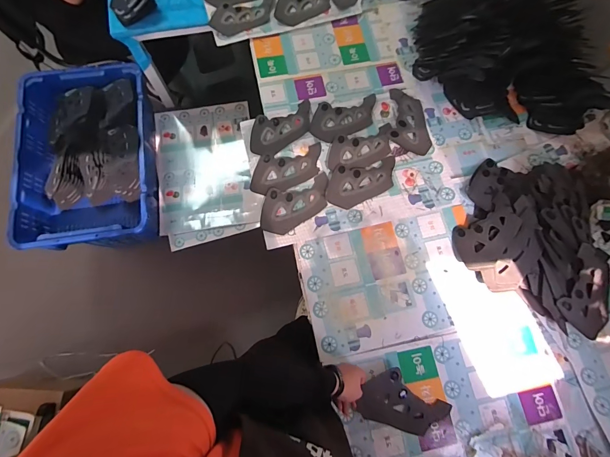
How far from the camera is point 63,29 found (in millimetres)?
1346

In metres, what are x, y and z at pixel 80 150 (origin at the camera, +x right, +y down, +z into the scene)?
(-0.846, -0.296, 1.220)

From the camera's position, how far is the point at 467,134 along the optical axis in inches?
38.25

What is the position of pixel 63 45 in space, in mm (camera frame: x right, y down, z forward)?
(-1047, -795, 1402)

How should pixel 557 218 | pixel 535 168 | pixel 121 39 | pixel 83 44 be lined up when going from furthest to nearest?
pixel 83 44
pixel 121 39
pixel 535 168
pixel 557 218

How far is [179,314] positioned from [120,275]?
0.40 metres

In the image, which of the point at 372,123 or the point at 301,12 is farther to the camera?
the point at 301,12

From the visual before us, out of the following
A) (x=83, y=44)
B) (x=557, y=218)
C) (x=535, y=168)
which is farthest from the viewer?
(x=83, y=44)

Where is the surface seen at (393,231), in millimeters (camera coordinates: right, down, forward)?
(241, 7, 876)

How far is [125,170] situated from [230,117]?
479mm

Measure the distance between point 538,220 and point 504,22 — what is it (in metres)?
0.64

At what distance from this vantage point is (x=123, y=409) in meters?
0.25

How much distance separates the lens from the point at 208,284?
1.98m

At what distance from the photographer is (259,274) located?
199.0 centimetres

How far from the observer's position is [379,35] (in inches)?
41.69

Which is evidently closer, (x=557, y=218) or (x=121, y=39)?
(x=557, y=218)

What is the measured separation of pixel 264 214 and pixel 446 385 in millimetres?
628

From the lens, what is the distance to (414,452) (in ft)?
2.50

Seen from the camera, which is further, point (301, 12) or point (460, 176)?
point (301, 12)

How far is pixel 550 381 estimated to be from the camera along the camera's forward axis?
830 mm

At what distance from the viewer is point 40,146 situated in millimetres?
1244

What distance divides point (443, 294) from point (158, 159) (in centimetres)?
118.2

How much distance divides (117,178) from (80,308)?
1000mm
